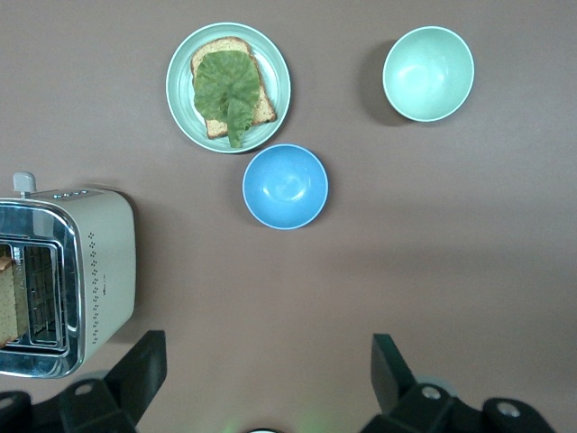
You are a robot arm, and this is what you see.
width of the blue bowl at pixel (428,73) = 0.134 meters.
